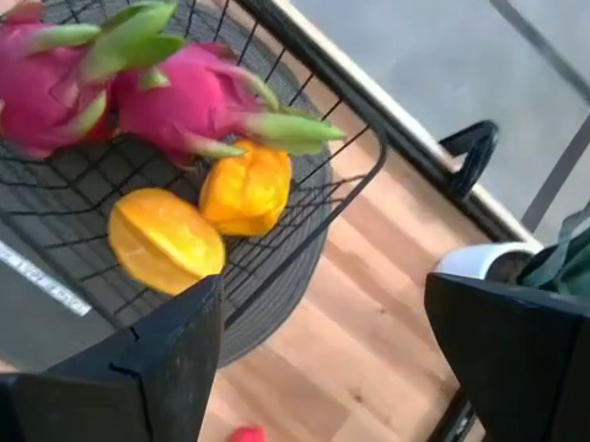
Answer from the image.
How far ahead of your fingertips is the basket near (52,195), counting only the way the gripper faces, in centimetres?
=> ~23.9 centimetres.
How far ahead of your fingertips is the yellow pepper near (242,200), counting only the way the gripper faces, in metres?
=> ~0.218 metres.
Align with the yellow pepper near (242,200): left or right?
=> Left.
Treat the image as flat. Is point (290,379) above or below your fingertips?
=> Below.
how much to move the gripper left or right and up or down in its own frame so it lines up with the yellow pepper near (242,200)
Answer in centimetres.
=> 5.0 centimetres to the left; 4.4 centimetres down.
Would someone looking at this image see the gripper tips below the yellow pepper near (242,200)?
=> Yes.
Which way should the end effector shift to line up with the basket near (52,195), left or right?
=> Left.
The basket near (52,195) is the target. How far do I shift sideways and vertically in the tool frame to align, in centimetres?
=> 22.1 centimetres to the left; 4.5 centimetres down.
